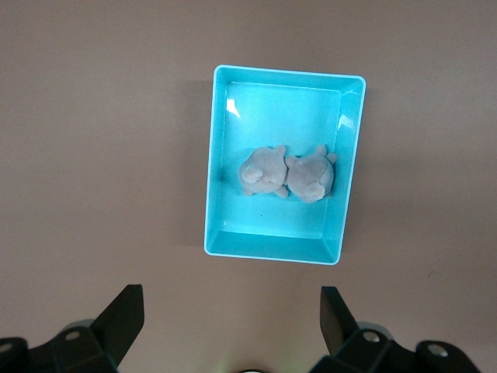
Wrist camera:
### What is the depth gap between the gripper fingertips and the pale bluish plush toy at pixel (x=262, y=172), along the approach direction only? Tell me briefly.
Estimated 376 millimetres.

### Measure the sideways offset of the pale bluish plush toy at pixel (x=262, y=172) from the jaws. Tell me briefly.
About 31 millimetres to the right, I think.

### Compute the up-down displacement of the pale bluish plush toy at pixel (x=262, y=172) from the gripper's pointing axis in the tool frame. Tell me briefly.
Estimate: 59 millimetres up.

